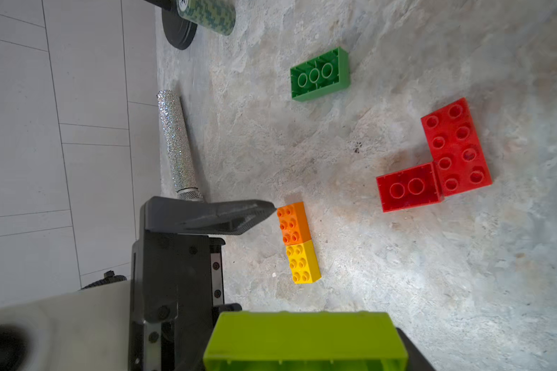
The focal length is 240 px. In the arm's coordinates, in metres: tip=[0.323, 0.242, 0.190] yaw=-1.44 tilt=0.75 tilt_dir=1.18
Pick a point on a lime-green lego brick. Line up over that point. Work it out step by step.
Lime-green lego brick: pixel (302, 349)
Going straight down, the gripper lands at: (302, 338)
Gap right in the image ≈ 0.016 m
Gap up in the image ≈ 0.014 m, ignoring height (the point only appears below the landing spot because of the viewpoint)
Image right, in the arm's axes = (cos(yaw), sin(yaw)) = (cos(-1.44), sin(-1.44)) = (0.130, -0.991)
Image up, in the arm's axes = (-sin(yaw), cos(yaw)) = (0.991, 0.130)
Move = gap right * image right + gap up * image up = 0.016 * (0.130, -0.991) + 0.014 * (0.991, 0.130) = (0.016, -0.014) m
New position = tip + move = (0.323, 0.242) + (0.016, -0.014) = (0.339, 0.228) m
Distance to move = sqrt(0.016^2 + (-0.014)^2) = 0.021 m
Lined up before the move (within 0.02 m)? 0.021 >= 0.02, so no
